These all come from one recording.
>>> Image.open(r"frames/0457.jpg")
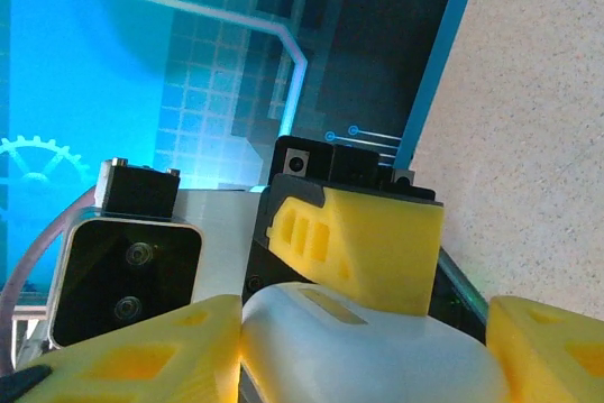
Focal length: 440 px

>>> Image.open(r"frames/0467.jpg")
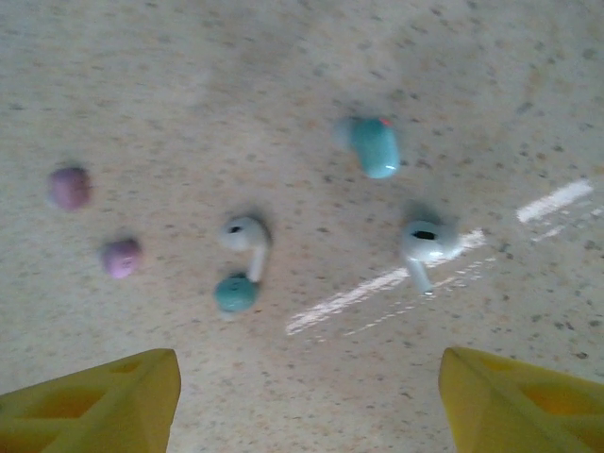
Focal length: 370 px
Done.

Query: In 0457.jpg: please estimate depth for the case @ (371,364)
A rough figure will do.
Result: roughly 7 cm
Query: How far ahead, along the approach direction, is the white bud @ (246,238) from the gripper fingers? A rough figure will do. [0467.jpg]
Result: roughly 7 cm
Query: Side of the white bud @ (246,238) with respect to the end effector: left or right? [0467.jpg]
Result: left
